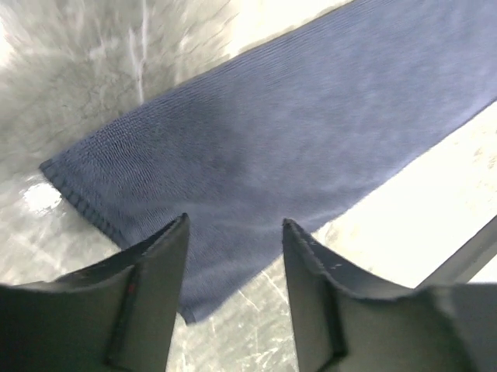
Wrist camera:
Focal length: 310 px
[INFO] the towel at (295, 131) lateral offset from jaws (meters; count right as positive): +0.035
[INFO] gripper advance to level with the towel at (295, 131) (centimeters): 6.6
